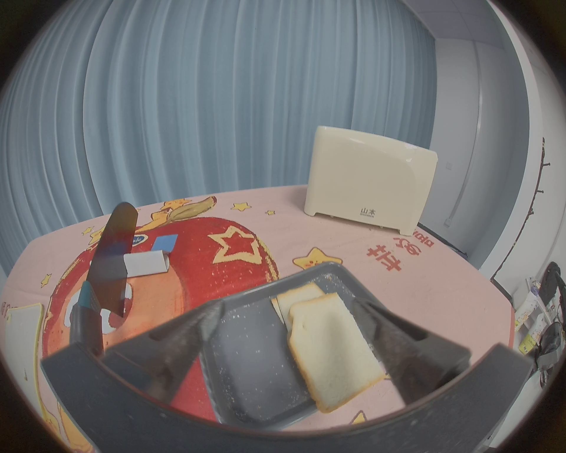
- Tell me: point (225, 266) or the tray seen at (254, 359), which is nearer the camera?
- The tray seen at (254, 359) is closer to the camera.
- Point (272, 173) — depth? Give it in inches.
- Roughly 36.0 in.
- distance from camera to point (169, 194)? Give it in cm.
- Depth: 72.2 cm.
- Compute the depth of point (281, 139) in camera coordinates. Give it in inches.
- Depth: 32.8 in.
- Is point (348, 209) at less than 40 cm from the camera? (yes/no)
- Yes.
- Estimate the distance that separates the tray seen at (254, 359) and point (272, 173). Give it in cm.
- I get 93.0 cm.
